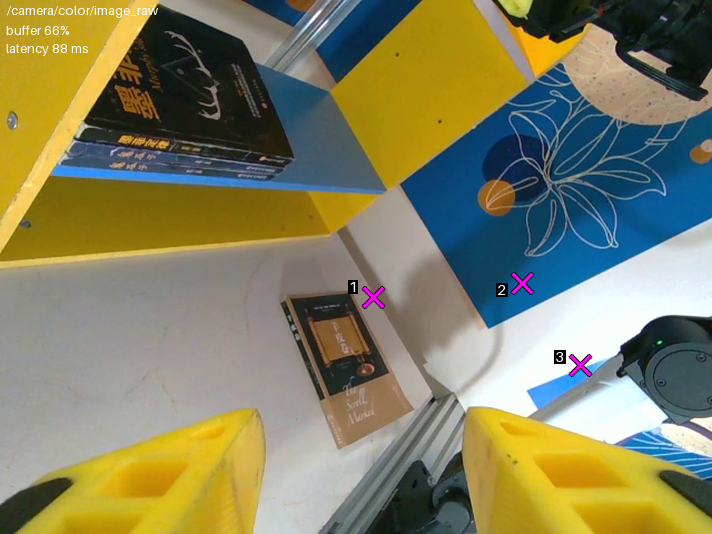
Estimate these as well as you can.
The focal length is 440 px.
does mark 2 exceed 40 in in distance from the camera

no

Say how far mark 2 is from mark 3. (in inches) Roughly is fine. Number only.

6

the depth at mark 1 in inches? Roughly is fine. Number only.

31

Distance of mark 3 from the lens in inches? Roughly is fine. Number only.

28

